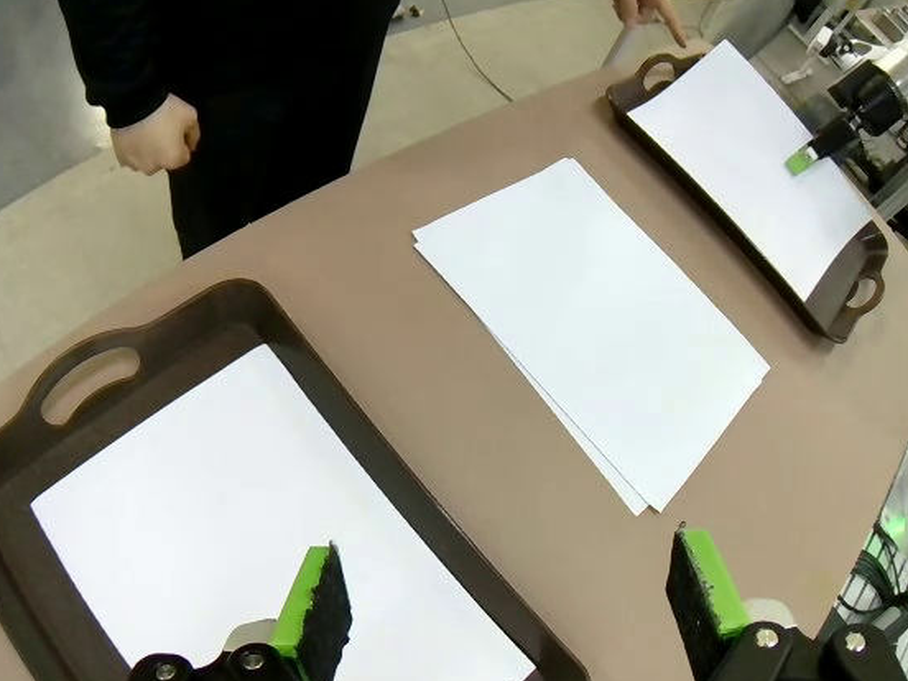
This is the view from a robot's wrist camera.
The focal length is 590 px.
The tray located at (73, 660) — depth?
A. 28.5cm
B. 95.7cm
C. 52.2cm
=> A. 28.5cm
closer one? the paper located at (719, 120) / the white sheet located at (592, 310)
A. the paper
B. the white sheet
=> B. the white sheet
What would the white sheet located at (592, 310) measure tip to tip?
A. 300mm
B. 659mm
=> A. 300mm
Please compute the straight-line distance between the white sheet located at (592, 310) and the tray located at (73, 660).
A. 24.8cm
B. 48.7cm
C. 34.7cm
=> B. 48.7cm
